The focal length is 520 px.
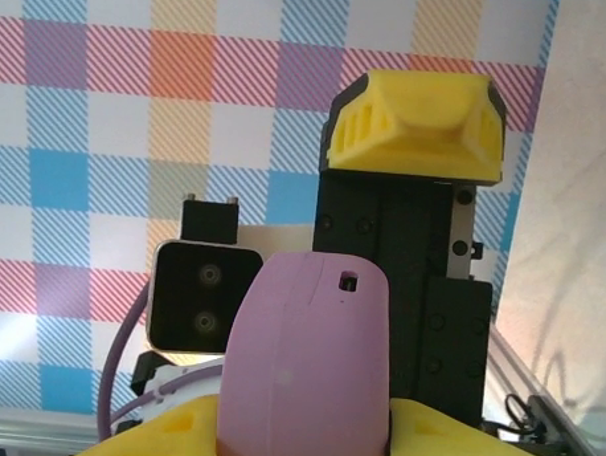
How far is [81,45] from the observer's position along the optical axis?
70.4cm

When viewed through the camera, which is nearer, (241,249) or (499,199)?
(241,249)

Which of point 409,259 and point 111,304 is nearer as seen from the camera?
point 409,259

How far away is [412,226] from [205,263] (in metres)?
0.077

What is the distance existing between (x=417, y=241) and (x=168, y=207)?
62.0 centimetres

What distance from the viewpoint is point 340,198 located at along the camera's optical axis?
0.186 metres

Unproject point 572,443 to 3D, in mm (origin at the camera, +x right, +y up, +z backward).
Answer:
(263, -210, -505)

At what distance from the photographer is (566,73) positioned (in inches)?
23.38

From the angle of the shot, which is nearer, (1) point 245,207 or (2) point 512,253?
(2) point 512,253

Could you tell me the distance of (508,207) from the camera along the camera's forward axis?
2.472ft

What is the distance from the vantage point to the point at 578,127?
0.556m

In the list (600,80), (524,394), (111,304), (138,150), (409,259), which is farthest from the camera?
(111,304)

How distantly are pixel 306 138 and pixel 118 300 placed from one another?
1.250ft

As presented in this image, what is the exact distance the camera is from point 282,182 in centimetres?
74.8

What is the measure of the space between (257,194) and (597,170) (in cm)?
42.9

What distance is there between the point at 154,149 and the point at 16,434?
20.81 inches

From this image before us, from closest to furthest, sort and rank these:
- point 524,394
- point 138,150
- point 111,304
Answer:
point 524,394, point 138,150, point 111,304

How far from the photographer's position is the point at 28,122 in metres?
0.732

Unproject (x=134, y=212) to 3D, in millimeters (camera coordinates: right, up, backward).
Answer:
(-249, 22, -763)

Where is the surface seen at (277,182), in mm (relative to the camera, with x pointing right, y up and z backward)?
(-37, 65, -748)

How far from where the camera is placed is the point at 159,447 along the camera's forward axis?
72mm

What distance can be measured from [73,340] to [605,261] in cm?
74.4

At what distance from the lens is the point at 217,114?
725 mm
